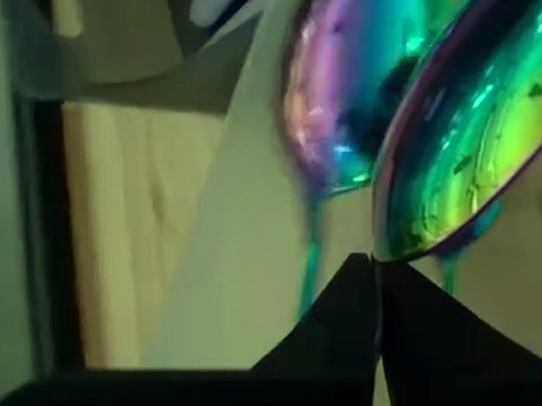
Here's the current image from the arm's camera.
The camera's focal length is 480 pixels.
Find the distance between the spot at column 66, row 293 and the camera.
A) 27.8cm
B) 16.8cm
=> A
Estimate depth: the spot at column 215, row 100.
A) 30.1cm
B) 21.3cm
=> B
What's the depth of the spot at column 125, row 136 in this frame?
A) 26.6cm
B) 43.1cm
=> A
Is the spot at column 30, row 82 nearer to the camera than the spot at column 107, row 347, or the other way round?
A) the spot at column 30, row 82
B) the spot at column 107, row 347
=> A
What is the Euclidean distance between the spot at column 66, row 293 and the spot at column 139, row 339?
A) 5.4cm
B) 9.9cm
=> A
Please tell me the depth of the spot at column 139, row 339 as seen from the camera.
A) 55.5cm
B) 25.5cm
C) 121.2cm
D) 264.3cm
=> B
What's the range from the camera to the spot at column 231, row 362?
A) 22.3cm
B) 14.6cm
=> A
